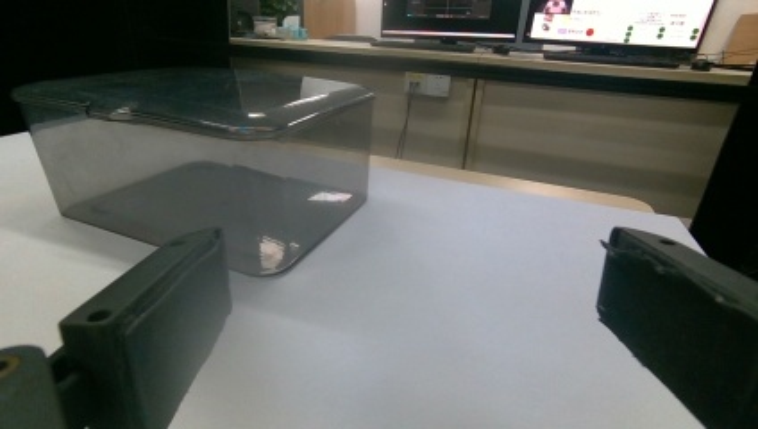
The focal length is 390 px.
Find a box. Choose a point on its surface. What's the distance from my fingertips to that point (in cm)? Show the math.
Where the fingertips would meet: at (408, 243), depth ≈ 11.2 cm
Box: at (206, 161), depth ≈ 23.5 cm
Ahead = object depth − fingertip depth = 23.5 − 11.2 = 12.3 cm
Right of the fingertips ≈ -11.3 cm
Down from the fingertips ≈ -4.1 cm
Straight-line distance = √(ahead² + right² + down²) = √(12.3² + (-11.3)² + (-4.1)²) = 17.2 cm
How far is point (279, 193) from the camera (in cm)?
23.9
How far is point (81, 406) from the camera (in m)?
0.056
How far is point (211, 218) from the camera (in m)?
0.256
